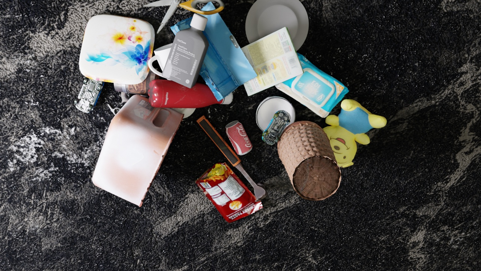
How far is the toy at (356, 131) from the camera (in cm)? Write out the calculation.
Edge pixels: (380, 115), (338, 166)
True size ≈ 19.8 cm
Size in pixels = sqrt((380 - 338)^2 + (166 - 115)^2) = 66 px
Focal length ≈ 340 px
Distance = focal length * true size / size in pixels = 340 * 19.8 / 66 = 102.0 cm
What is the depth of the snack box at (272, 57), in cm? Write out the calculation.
Edge pixels: (243, 84), (299, 61)
True size ≈ 16.7 cm
Size in pixels = sqrt((299 - 243)^2 + (84 - 61)^2) = 61 px
Distance = focal length * true size / size in pixels = 340 * 16.7 / 61 = 93.1 cm
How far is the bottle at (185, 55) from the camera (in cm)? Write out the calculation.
Edge pixels: (201, 14), (177, 82)
True size ≈ 18.1 cm
Size in pixels = sqrt((201 - 177)^2 + (82 - 14)^2) = 72 px
Distance = focal length * true size / size in pixels = 340 * 18.1 / 72 = 85.5 cm
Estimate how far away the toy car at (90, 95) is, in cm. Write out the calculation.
Edge pixels: (96, 80), (82, 111)
True size ≈ 9.7 cm
Size in pixels = sqrt((96 - 82)^2 + (111 - 80)^2) = 34 px
Distance = focal length * true size / size in pixels = 340 * 9.7 / 34 = 97.0 cm
